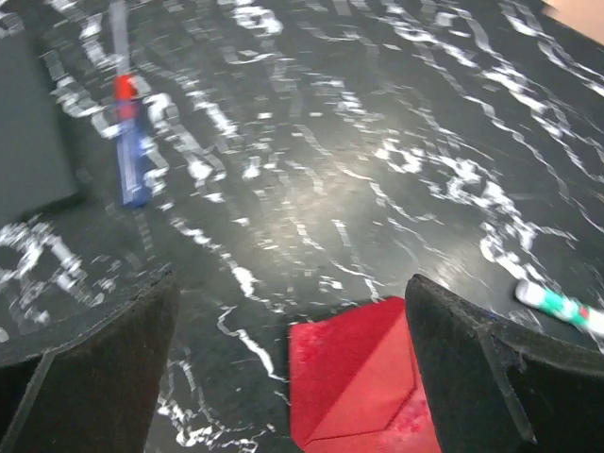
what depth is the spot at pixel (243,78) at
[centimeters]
39.1 centimeters, roughly.
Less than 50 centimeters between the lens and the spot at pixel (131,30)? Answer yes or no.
yes
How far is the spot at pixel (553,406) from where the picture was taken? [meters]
0.064 meters or so.
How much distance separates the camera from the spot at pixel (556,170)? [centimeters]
Approximately 39.5 centimeters.
